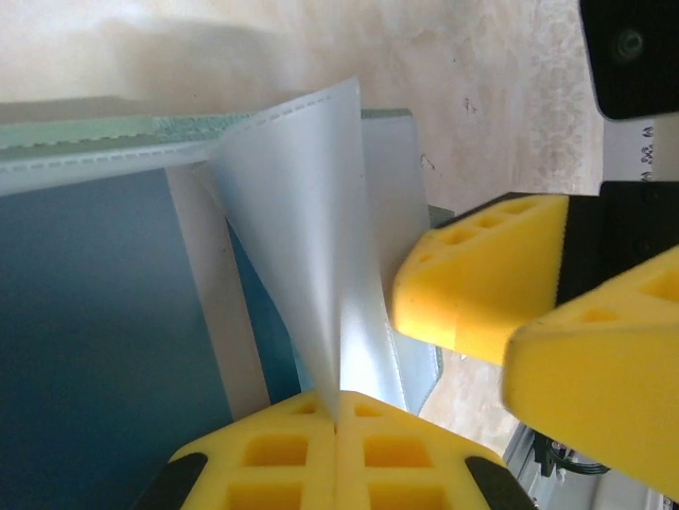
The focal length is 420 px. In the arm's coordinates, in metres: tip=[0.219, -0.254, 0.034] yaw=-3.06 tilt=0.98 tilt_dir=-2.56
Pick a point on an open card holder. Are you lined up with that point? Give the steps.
Open card holder: at (96, 136)
Going straight down, the gripper lands at: (336, 411)
Gap right in the picture: about -0.043 m
Gap up in the picture: about 0.055 m
Picture right, in the arm's axes = (cos(yaw), sin(yaw)) = (cos(-3.06), sin(-3.06)) = (-0.997, -0.082)
Picture up, in the arm's axes = (-sin(yaw), cos(yaw)) = (0.082, -0.997)
Move = gap right * picture right + gap up * picture up = -0.043 * (-0.997, -0.082) + 0.055 * (0.082, -0.997) = (0.047, -0.051) m
New position = tip + move = (0.219, -0.254) + (0.047, -0.051) = (0.266, -0.305) m
Length of the move = sqrt(0.047^2 + (-0.051)^2) = 0.069 m
Lined up (within 0.02 m)? 0.069 >= 0.02, so no
